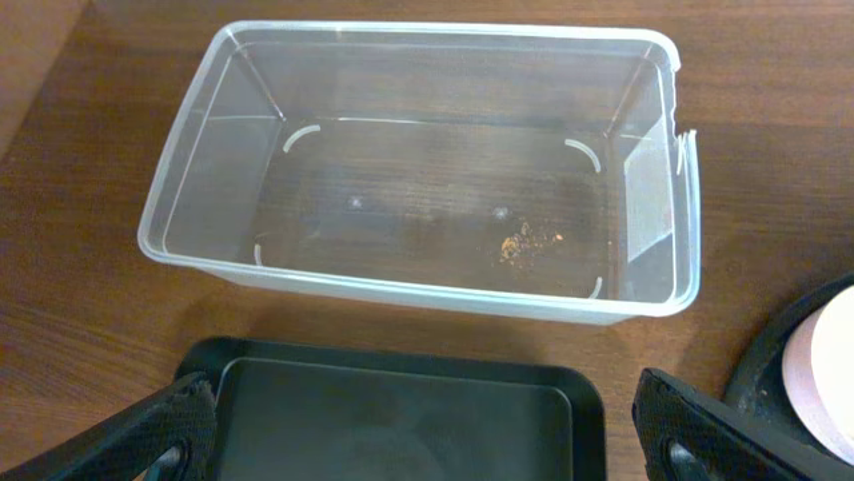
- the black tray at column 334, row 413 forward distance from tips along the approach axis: 0.15m.
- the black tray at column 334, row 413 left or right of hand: Left.
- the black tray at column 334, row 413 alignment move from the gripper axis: 0.06m to the left / 0.17m down.
